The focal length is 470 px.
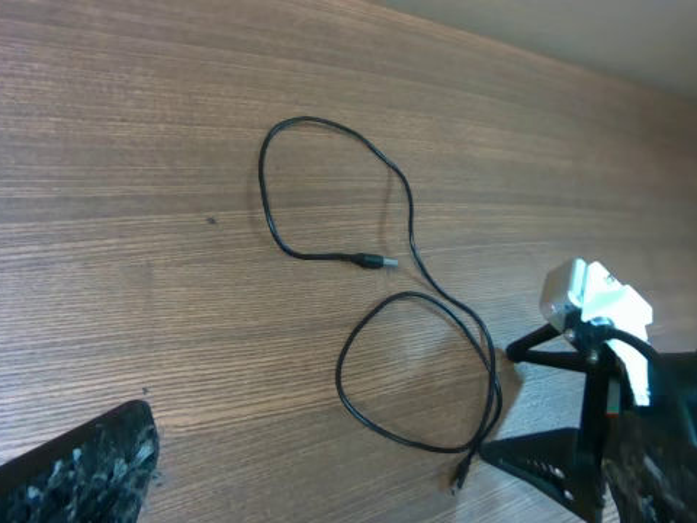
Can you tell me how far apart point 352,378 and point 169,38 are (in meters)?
0.28

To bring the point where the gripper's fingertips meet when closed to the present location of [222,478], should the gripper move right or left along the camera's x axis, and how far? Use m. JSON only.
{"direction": "left", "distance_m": 0.075}

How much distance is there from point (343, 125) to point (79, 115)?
190 mm

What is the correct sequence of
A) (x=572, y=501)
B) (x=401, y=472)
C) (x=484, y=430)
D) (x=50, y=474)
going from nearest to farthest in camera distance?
(x=50, y=474)
(x=572, y=501)
(x=401, y=472)
(x=484, y=430)

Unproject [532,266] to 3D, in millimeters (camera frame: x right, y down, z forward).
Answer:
(176, 5, 437)

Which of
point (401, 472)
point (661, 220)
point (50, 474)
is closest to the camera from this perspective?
point (50, 474)

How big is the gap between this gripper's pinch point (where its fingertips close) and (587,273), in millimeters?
212

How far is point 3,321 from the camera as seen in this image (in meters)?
0.25

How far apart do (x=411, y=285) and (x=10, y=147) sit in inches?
10.64

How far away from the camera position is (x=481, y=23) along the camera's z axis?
55.2cm

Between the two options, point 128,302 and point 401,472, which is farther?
point 401,472

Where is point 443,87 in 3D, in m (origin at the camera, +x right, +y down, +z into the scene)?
(0.099, -0.180, 0.481)

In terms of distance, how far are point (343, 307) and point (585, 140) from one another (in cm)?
42.5

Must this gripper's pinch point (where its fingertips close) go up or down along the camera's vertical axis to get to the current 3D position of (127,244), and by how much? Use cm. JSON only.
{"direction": "up", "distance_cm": 4.4}

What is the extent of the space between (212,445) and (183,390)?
0.04 meters

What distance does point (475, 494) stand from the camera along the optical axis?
1.057ft

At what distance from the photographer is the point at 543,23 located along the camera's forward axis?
571mm

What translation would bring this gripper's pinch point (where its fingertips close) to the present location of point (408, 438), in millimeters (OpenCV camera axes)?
(34, 86, 223)

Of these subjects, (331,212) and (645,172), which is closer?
(331,212)

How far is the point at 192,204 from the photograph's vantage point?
12.49 inches

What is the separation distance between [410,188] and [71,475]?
0.36m

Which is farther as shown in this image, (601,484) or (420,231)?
(420,231)

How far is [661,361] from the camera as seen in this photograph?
0.854 feet

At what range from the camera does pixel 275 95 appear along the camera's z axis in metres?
0.38

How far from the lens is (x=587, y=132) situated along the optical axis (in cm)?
57.8

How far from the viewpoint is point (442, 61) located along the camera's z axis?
1.631ft

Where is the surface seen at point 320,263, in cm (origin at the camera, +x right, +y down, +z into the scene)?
(-2.0, 0.2, 34.1)
